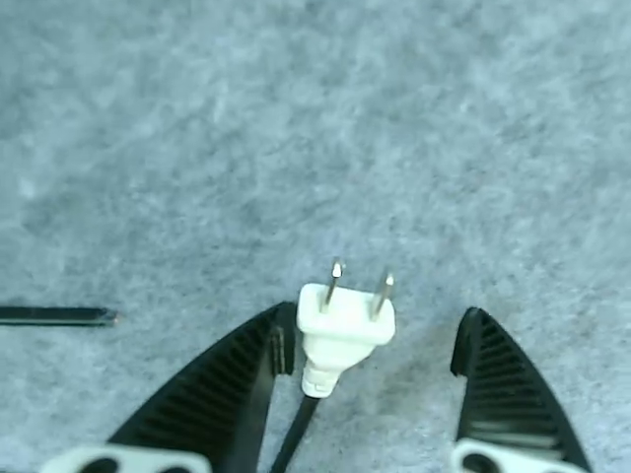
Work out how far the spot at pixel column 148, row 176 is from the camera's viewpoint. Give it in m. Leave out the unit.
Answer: 0.096
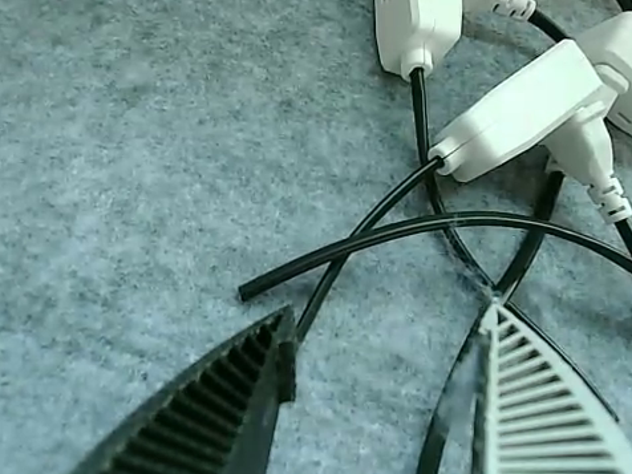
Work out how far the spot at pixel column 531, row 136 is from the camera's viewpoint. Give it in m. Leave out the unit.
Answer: 0.201
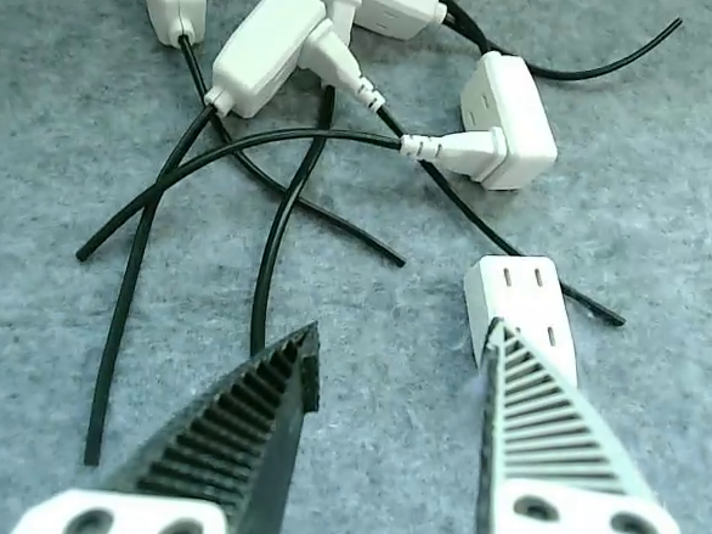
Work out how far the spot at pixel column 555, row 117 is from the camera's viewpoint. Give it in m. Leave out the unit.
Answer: 0.280
